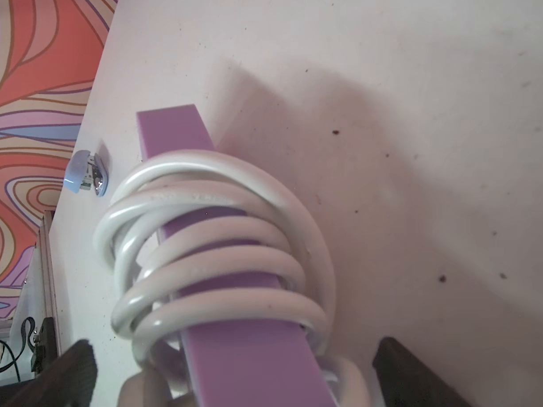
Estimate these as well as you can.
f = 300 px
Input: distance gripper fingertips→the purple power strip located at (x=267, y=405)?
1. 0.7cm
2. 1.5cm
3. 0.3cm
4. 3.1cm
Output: 4
